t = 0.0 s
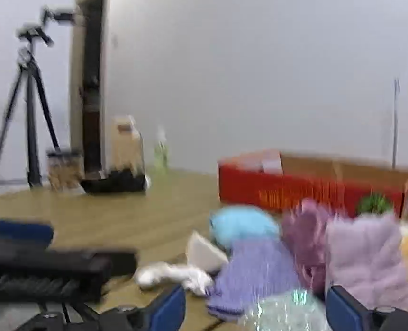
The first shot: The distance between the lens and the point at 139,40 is 2.91 m.
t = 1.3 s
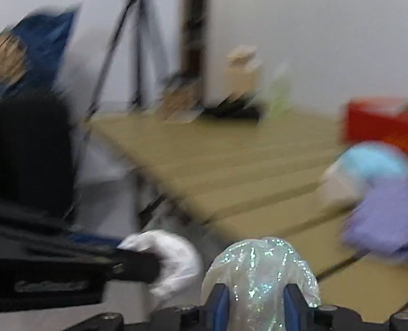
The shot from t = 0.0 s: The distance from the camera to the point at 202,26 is 2.38 m.
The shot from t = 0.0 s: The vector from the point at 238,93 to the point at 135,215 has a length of 1.75 m.
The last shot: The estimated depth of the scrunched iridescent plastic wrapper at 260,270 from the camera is 0.14 m.
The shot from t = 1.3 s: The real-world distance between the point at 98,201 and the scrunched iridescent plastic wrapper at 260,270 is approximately 1.54 m.
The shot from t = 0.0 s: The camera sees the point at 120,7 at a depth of 3.10 m.
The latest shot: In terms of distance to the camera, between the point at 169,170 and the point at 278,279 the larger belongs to the point at 169,170.
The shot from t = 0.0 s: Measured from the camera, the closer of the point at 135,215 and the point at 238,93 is the point at 135,215.
